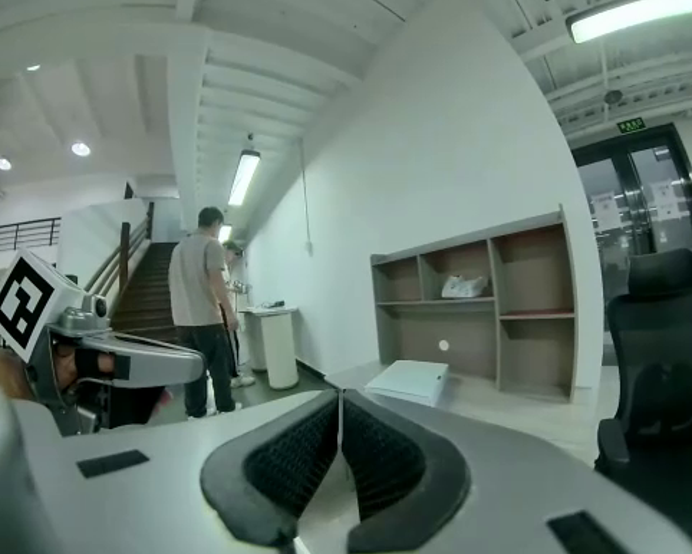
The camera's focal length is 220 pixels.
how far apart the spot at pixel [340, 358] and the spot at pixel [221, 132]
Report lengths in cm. 256.7 cm.
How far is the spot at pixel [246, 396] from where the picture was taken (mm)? 1739 mm.
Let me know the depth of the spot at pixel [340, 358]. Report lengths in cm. 172.3 cm.
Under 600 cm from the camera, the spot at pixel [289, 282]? Yep.
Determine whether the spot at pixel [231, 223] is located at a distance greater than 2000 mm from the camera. Yep.
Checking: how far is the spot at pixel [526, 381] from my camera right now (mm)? 637 mm.
